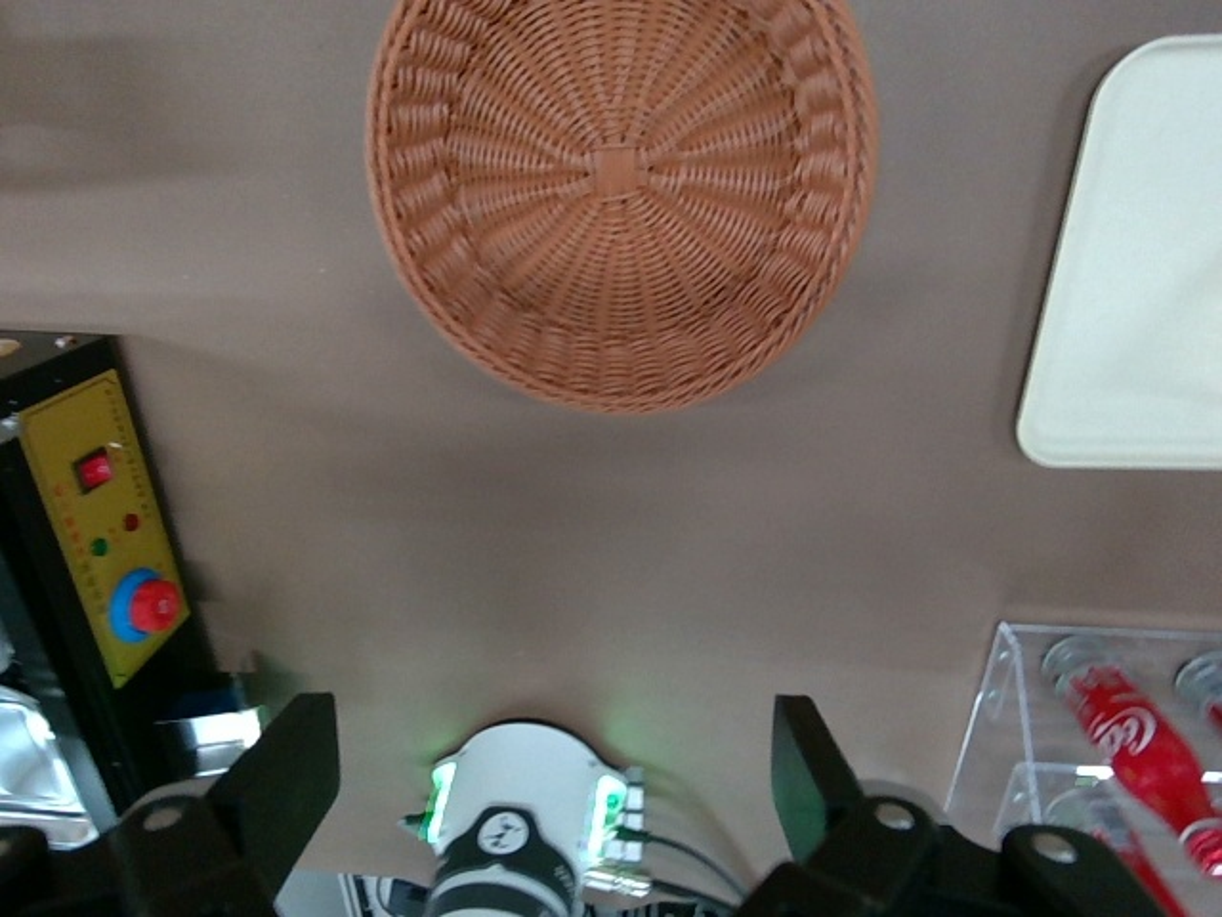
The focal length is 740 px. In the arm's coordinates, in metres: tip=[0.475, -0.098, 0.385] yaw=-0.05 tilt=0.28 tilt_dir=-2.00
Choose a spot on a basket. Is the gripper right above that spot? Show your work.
Basket: at (621, 186)
Going straight down, the gripper lands at: (652, 315)
Offset right in the image ≈ -0.020 m
Offset up in the image ≈ 0.083 m
Image right, in the arm's axes = (cos(yaw), sin(yaw)) = (cos(-0.05), sin(-0.05)) = (0.999, -0.050)
Image up, in the arm's axes = (-sin(yaw), cos(yaw)) = (0.050, 0.999)
Move = offset right * image right + offset up * image up = -0.020 * (0.999, -0.050) + 0.083 * (0.050, 0.999) = (-0.016, 0.084) m
Target = tip + move = (0.475, -0.098) + (-0.016, 0.084) = (0.459, -0.014) m
Length of the move = sqrt((-0.016)^2 + 0.084^2) = 0.086 m
Lined up (within 0.02 m)? 0.086 >= 0.02, so no
